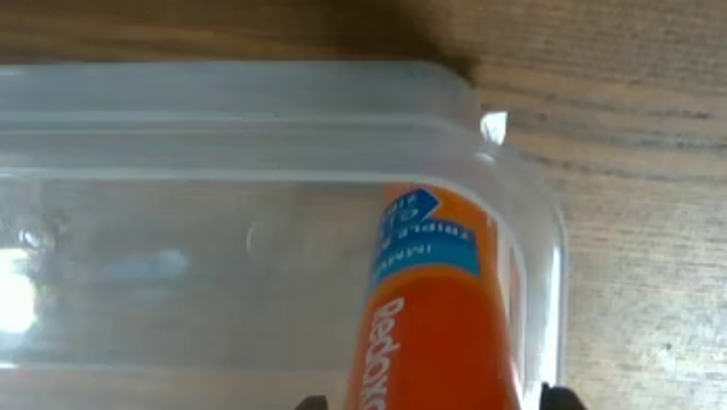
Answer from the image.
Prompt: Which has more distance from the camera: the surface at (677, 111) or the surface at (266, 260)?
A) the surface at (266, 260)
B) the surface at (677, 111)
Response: A)

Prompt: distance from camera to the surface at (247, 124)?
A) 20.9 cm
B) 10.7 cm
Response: A)

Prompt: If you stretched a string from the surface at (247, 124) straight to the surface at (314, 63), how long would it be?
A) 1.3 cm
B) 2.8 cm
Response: B)

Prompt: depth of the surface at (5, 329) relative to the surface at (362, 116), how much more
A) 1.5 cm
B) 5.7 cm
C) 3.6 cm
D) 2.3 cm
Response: B)

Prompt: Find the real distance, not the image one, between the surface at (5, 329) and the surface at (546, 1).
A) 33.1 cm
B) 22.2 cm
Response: B)

